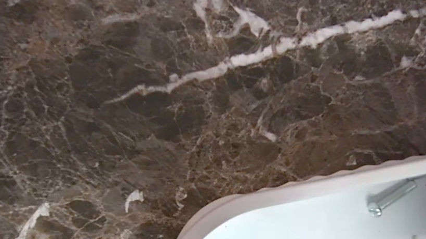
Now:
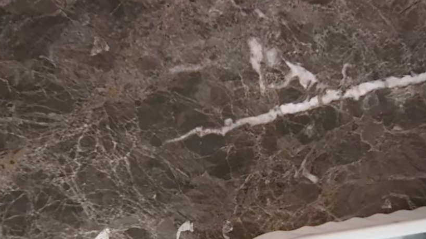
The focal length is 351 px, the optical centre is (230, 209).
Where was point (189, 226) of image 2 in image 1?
[138, 195]
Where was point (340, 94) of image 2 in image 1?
[296, 42]
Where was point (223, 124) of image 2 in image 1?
[168, 80]
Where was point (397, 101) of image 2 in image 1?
[358, 48]
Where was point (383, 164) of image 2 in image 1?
[346, 118]
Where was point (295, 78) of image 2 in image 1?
[245, 26]
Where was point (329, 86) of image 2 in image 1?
[283, 34]
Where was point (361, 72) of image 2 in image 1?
[317, 17]
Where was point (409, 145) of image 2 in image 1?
[373, 96]
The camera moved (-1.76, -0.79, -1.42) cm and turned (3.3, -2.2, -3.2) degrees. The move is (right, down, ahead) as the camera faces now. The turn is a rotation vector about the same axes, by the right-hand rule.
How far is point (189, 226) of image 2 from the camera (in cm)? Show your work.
Same point in image 1: (138, 195)
Lens distortion: small
With the camera's turn undone = (138, 195) rotated by (-3.3, 2.2, 3.2) degrees = (153, 211)
Parallax in x = 153 - 189 = -36 px
Pixels from centre = 153 - 230 = -77 px
Depth = (focal length · move right - pixels from centre · move ahead) / parallax = (351 · (-1.76) - (-77) · (-1.42)) / (-36) = (-617.76 - 109.34) / (-36) = -727.1 / (-36) = 20.2 cm
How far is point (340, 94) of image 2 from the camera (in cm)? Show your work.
Same point in image 1: (296, 42)
Lens distortion: small, but non-square pixels can throw off triangulation
Estimated depth ≈ 20.8 cm
